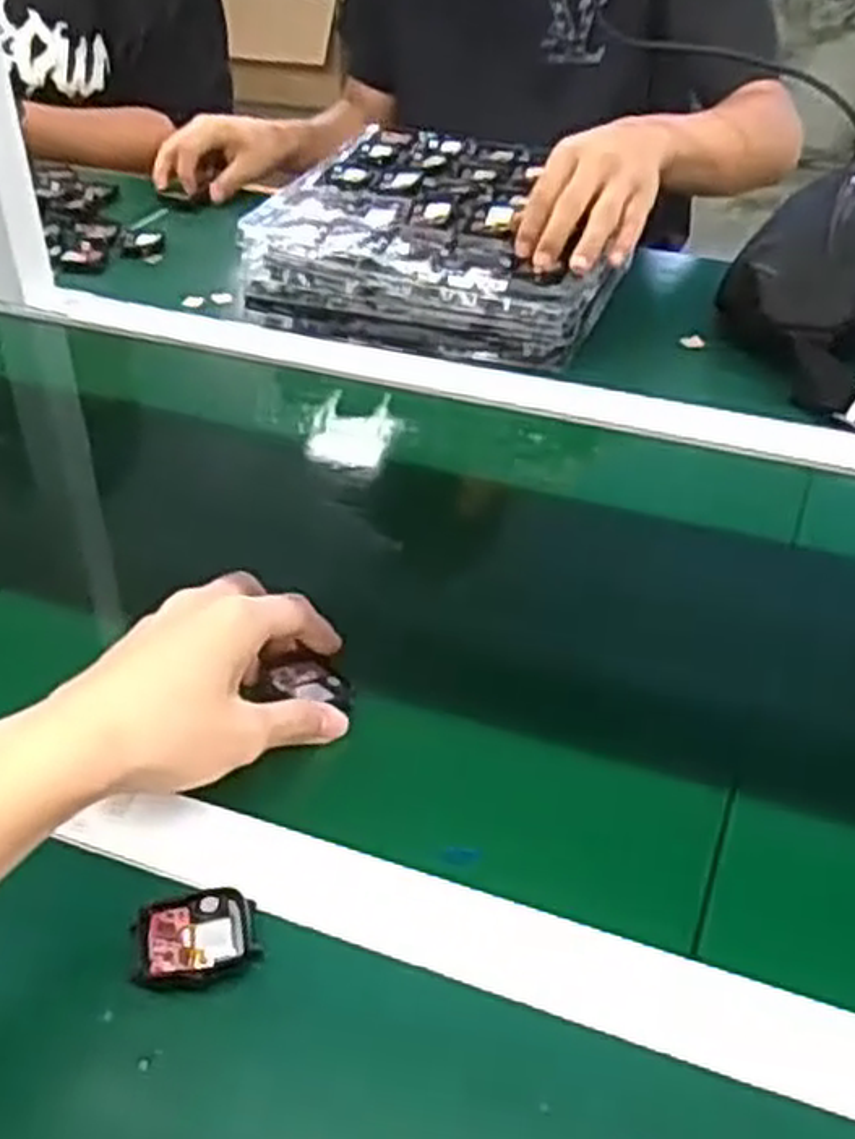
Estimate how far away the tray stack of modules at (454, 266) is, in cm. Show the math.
Edges: (245, 214), (623, 276)
Actual size: about 32.0 cm
Apparent size = sqrt((623 - 245)^2 + (276 - 214)^2) = 383 px
Focal length: about 1110 px
Distance = focal length * actual size / apparent size = 1110 * 32.0 / 383 = 92.7 cm
